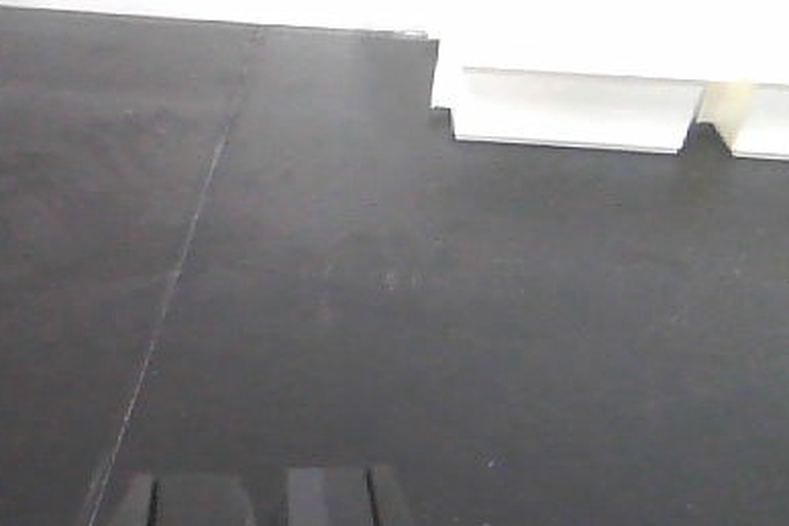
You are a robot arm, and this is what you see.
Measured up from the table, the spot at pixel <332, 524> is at 16.5cm.
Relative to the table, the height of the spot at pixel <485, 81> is 3.7cm.
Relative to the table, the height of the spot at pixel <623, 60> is 5.7cm.
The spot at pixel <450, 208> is 0.0cm above the table.
